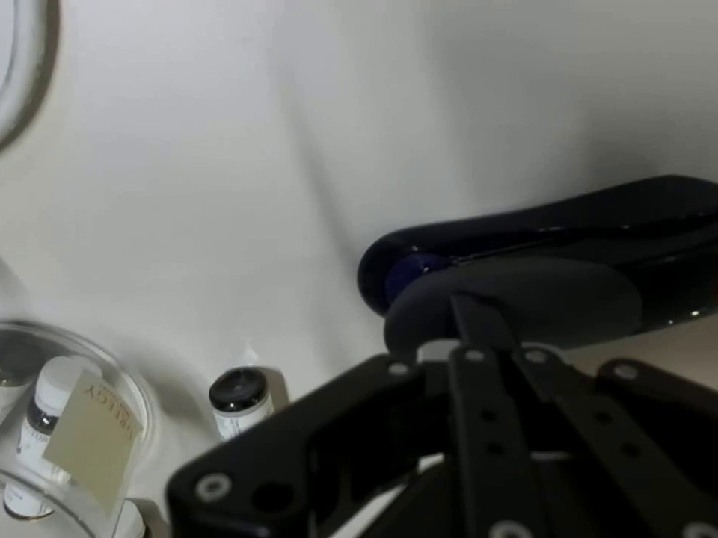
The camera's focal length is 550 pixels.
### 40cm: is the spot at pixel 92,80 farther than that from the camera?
No

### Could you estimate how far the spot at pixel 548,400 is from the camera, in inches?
Roughly 4.2in

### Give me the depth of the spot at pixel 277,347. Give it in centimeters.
Roughly 23.3cm

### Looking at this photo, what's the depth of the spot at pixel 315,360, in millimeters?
Roughly 237mm

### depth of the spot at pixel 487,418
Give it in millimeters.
Roughly 96mm

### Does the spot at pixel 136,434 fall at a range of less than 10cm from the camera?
No

